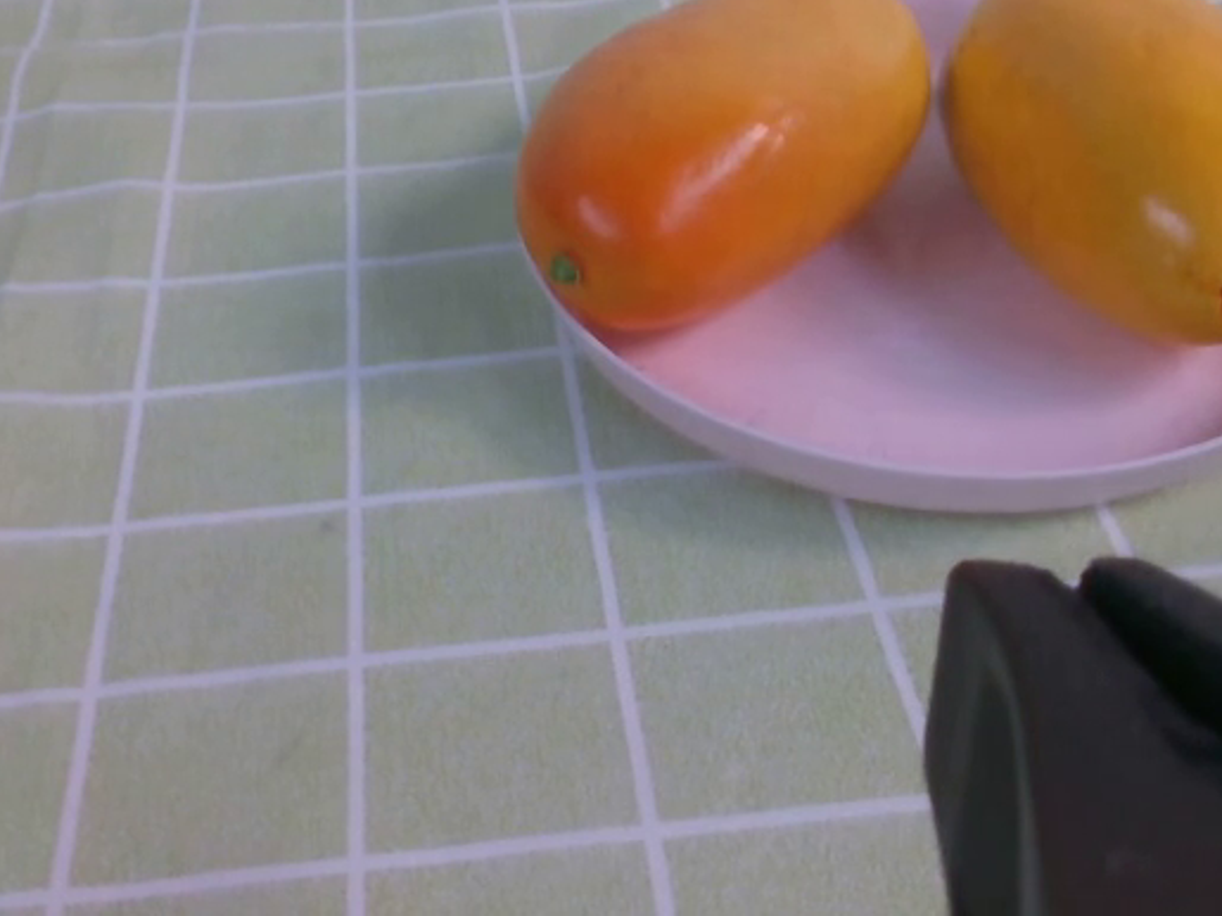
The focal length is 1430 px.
From where the picture was taken, the pink plate is about 30.7 cm away.
A grasp on the fruit at 710,145 requires a jaw opening of about 6.4 cm.
In camera coordinates, the fruit at 710,145 has a depth of 28.5 cm.
